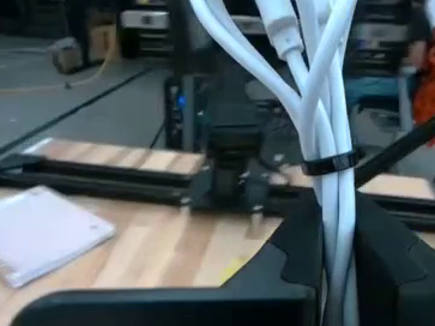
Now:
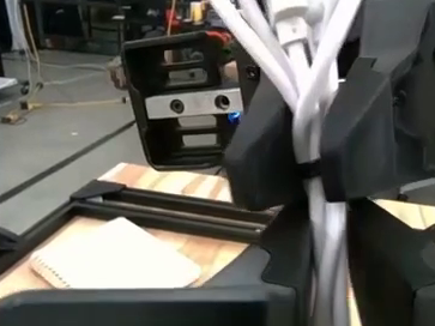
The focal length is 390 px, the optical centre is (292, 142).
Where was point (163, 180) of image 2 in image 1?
[89, 153]
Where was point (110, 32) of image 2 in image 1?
[51, 14]
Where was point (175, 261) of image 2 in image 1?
[92, 223]
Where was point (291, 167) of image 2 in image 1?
moved
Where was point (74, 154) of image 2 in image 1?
[13, 141]
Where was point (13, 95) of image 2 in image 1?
out of view
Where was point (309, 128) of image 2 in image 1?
moved
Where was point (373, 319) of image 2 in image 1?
on the gripper
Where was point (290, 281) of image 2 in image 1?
on the gripper
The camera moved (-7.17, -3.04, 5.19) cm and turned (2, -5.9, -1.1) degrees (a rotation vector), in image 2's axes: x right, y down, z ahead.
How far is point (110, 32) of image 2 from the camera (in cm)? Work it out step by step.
Same point in image 1: (51, 14)
Lens distortion: small
With the camera's turn undone = (51, 14) rotated by (-2, 5.9, 1.1) degrees = (108, 32)
Shift in x = 108 - 110 = -2 px, too small to triangulate
Depth ~ 506.3 cm
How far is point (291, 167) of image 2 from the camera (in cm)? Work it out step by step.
Same point in image 1: it moved, so can't triangulate
Depth ~ 9.4 cm
